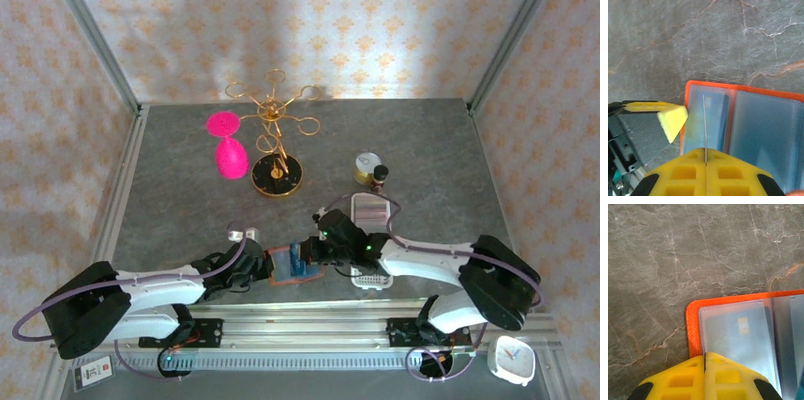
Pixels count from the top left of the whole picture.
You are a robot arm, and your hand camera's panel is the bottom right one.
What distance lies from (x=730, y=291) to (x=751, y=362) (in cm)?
5.0

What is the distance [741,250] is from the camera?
118 millimetres

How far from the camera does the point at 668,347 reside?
3.43 inches

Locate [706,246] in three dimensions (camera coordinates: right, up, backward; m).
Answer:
(0.000, 0.036, -0.102)

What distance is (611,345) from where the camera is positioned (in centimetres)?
7.3

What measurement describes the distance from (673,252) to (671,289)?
0.021 m

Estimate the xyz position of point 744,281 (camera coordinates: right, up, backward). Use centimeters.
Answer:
(2.8, 1.5, -11.8)

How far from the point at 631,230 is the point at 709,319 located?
0.208ft

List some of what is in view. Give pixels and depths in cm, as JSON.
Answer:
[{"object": "pale card", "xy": [742, 334], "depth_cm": 10.8}]

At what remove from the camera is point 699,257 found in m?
0.099

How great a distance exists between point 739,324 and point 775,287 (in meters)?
0.054

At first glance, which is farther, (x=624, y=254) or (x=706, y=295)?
(x=706, y=295)

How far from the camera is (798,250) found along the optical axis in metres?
0.157

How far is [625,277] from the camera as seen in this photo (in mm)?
77

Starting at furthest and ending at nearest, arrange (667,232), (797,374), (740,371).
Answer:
(797,374) → (667,232) → (740,371)

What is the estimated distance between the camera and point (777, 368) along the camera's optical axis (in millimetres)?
121

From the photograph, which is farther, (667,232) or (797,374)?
(797,374)

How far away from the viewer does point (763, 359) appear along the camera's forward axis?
0.115 meters
